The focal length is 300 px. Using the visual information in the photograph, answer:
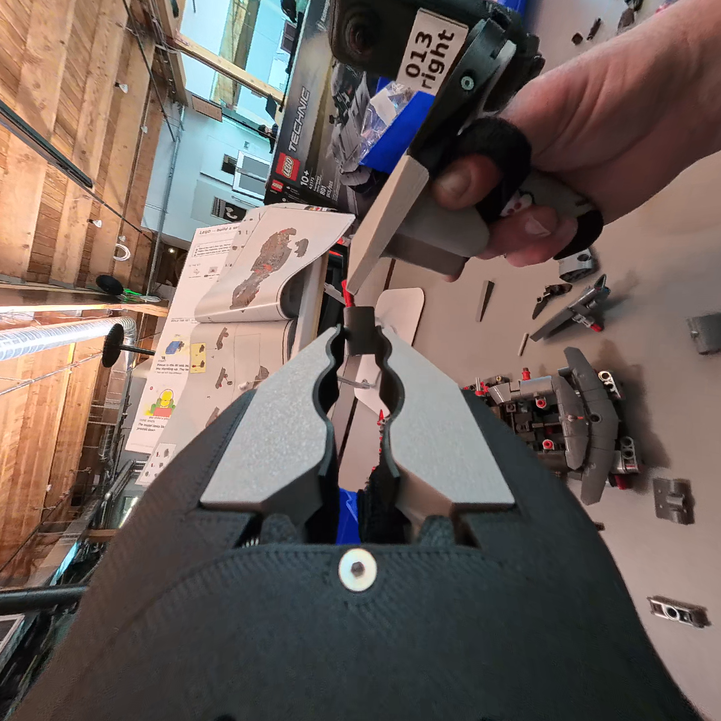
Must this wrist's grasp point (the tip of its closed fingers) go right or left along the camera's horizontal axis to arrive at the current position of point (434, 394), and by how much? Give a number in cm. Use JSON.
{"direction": "right", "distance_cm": 2.2}

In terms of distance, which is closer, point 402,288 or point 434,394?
point 434,394

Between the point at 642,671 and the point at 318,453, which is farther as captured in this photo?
the point at 318,453

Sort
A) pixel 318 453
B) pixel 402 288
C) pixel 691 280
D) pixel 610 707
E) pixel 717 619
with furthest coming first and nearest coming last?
pixel 402 288 > pixel 691 280 > pixel 717 619 > pixel 318 453 > pixel 610 707

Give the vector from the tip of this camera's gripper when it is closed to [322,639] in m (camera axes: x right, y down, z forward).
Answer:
(-0.005, 0.054, -0.110)

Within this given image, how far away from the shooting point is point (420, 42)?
175mm

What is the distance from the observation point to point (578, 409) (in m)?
0.217

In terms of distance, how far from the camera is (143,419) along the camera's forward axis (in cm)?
49.9

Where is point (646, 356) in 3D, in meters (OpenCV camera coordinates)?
(0.206, -0.003, 0.218)

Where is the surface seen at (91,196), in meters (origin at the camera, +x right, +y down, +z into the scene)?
(-3.920, -2.397, 4.413)

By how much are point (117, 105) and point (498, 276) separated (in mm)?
7454

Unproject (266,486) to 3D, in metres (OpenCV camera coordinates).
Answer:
(-0.020, 0.027, 0.066)

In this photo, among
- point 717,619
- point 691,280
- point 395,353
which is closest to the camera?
point 395,353

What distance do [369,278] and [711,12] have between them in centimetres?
60.3

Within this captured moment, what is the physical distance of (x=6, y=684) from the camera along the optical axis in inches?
164.46

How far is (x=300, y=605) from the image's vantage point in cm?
4.5

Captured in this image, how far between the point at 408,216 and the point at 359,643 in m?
0.149

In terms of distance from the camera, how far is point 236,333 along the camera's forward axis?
0.467m

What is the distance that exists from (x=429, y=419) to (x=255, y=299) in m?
0.399

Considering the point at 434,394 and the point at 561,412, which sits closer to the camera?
the point at 434,394

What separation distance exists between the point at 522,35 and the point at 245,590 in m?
0.270

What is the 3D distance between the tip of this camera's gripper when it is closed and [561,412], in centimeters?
17.3

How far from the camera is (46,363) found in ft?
14.569

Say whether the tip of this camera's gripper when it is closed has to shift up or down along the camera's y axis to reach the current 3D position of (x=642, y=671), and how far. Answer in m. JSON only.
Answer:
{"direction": "down", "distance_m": 0.059}

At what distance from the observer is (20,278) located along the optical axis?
3.422 m

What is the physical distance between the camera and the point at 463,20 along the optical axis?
0.539 ft

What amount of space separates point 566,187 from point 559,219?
0.062ft
